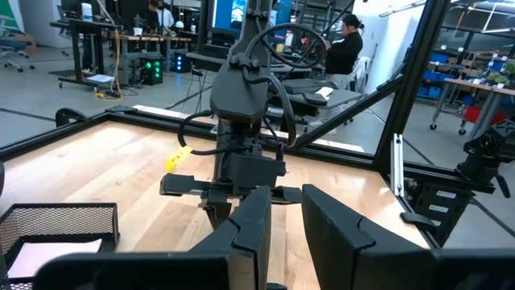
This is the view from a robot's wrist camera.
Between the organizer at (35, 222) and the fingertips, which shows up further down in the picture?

The organizer at (35, 222)

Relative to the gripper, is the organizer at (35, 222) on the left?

Yes

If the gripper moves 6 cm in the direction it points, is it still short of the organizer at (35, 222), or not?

Yes

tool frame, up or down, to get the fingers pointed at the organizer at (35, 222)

Down

